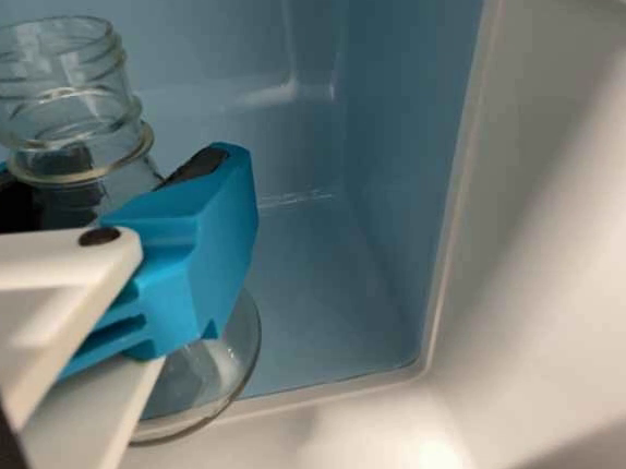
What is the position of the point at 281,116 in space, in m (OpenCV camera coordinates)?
(-0.017, -0.064, 0.255)

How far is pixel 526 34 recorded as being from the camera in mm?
110

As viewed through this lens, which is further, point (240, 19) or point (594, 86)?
point (240, 19)

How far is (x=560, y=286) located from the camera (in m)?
0.114

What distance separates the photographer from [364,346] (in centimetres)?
21.1

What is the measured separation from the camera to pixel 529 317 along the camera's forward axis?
0.127 metres

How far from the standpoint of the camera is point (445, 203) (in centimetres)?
15.9

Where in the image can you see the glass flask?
[58,74]

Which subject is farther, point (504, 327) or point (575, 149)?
point (504, 327)

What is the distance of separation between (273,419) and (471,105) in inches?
5.41

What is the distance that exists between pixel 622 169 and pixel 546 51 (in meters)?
0.031

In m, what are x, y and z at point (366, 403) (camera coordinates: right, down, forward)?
(0.022, 0.068, 0.195)

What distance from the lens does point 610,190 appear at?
0.312ft

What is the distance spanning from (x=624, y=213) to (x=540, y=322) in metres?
0.040

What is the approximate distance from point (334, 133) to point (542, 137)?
0.160m

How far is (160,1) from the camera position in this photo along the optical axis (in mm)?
215

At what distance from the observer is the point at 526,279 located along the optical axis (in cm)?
12.5

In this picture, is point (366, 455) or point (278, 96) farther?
point (278, 96)
